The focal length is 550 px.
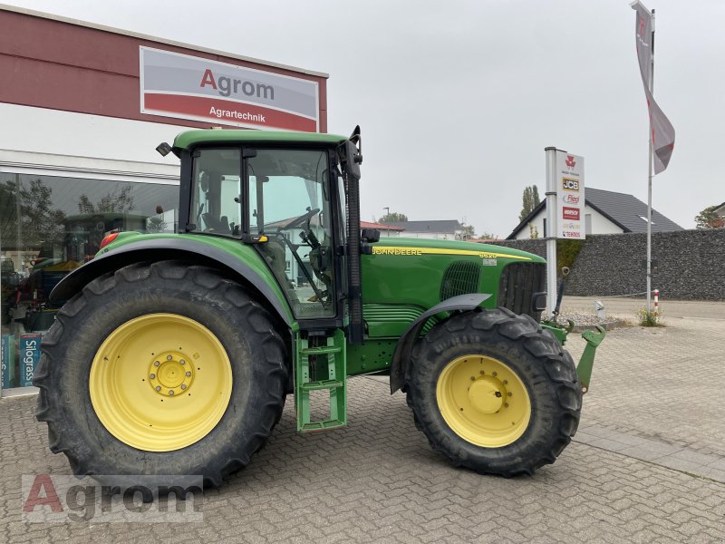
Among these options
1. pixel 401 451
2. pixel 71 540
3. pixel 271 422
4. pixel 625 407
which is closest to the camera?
pixel 71 540

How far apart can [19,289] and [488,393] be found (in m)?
5.36

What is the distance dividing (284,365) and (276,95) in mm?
5426

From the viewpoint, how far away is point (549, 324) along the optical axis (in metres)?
4.71

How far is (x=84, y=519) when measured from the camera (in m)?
3.07

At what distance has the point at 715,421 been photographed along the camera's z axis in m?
5.07

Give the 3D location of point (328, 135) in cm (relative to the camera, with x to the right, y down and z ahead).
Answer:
(-24, -95, 379)

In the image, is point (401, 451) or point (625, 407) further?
point (625, 407)

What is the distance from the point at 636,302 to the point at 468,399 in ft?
58.2

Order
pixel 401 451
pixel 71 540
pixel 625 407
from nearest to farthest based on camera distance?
pixel 71 540 → pixel 401 451 → pixel 625 407

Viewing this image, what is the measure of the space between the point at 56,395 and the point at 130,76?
15.4 ft

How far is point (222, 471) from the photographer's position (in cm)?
335

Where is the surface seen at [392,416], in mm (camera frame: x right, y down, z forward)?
(286, 1361, 5141)

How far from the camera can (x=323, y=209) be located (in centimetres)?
383

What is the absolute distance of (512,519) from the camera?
3.05m

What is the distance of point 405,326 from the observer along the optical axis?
423 centimetres

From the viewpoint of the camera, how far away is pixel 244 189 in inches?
148

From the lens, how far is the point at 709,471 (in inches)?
151

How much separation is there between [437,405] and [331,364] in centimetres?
78

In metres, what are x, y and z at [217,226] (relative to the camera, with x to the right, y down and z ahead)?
(-1.01, -0.32, 3.83)

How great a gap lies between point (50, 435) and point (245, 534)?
1.39 m

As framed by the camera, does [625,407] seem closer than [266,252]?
No

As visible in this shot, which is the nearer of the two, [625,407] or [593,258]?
[625,407]
